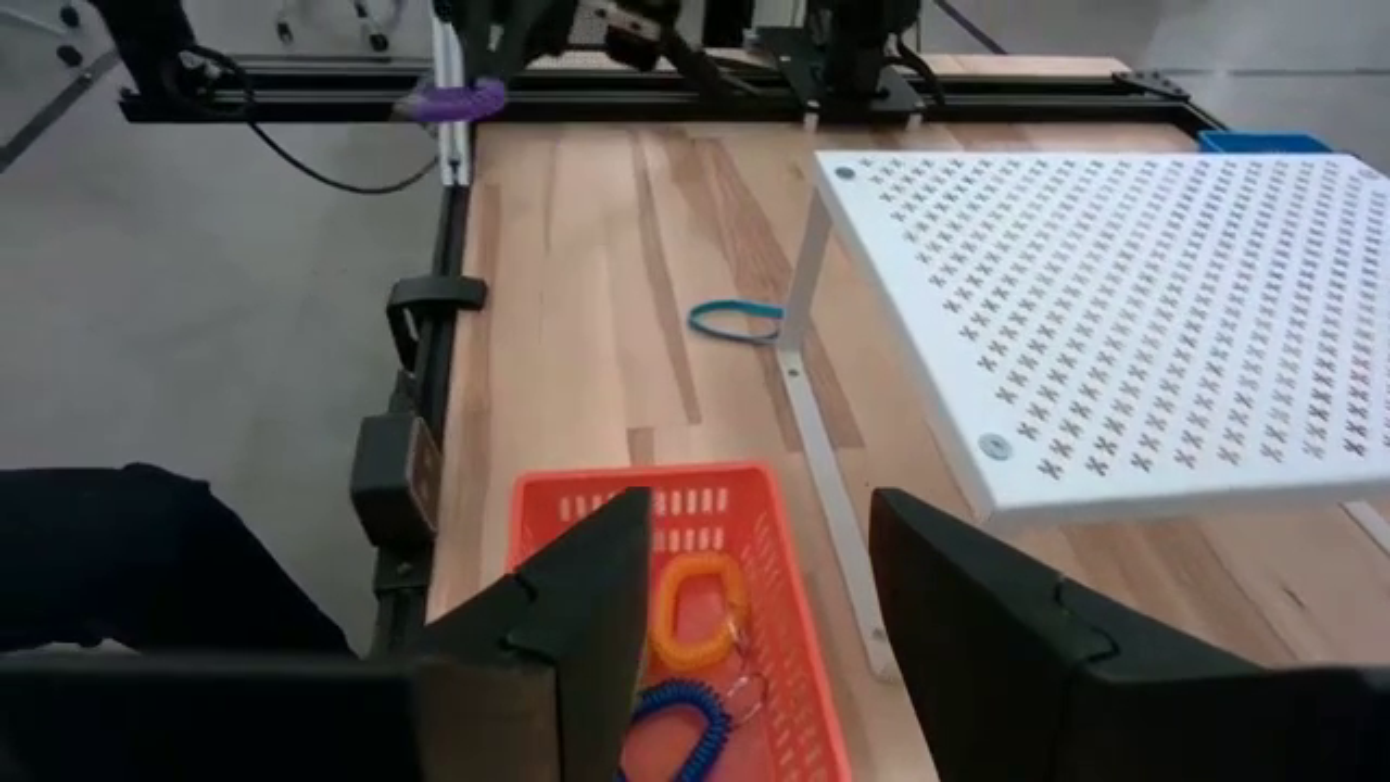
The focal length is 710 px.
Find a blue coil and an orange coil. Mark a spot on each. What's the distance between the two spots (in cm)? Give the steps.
Blue coil: at (674, 694), depth: about 28.7 cm
Orange coil: at (711, 563), depth: about 32.5 cm
Gap across the image: about 4.7 cm
Depth gap = 32.5 - 28.7 = 3.8 cm
Straight-line distance = sqrt(gap across the image^2 + depth gap^2) = sqrt(4.7^2 + 3.8^2) = 6.0 cm
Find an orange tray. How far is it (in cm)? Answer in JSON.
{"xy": [717, 500], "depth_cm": 31.9}
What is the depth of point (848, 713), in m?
0.298
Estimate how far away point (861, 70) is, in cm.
66.2
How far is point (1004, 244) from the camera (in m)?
0.309
